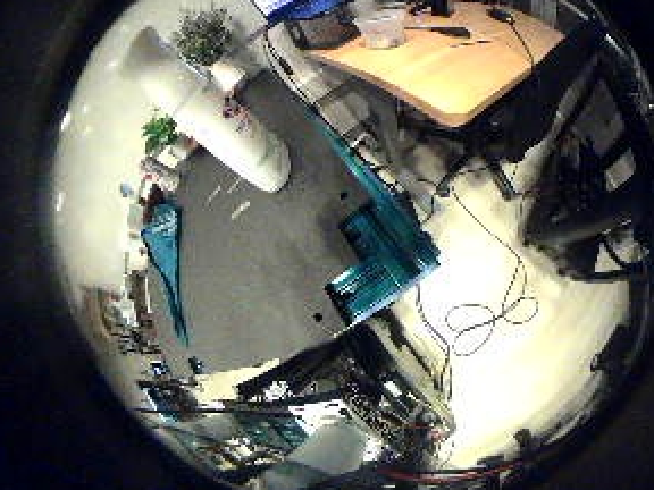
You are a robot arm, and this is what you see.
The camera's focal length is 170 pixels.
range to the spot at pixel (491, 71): 4 in
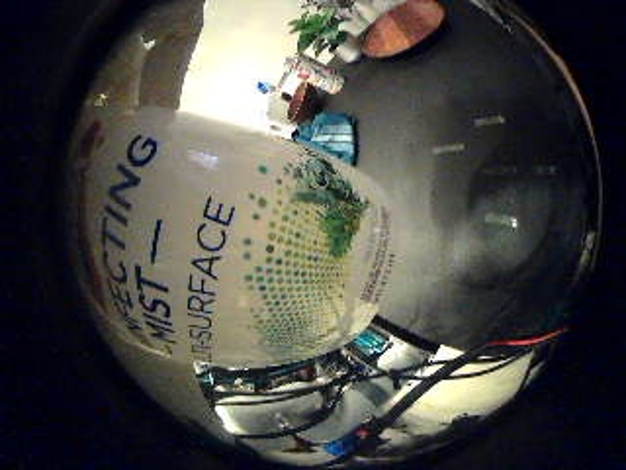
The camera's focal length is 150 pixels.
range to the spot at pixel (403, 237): 9 in
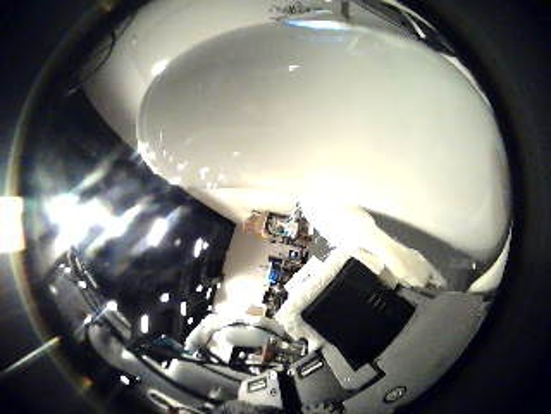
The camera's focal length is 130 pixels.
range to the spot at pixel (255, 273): 193 in
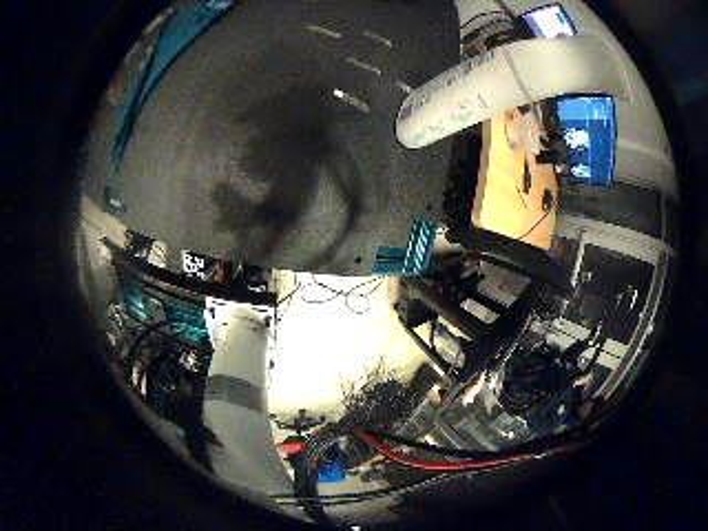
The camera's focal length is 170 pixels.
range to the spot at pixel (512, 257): 22 in
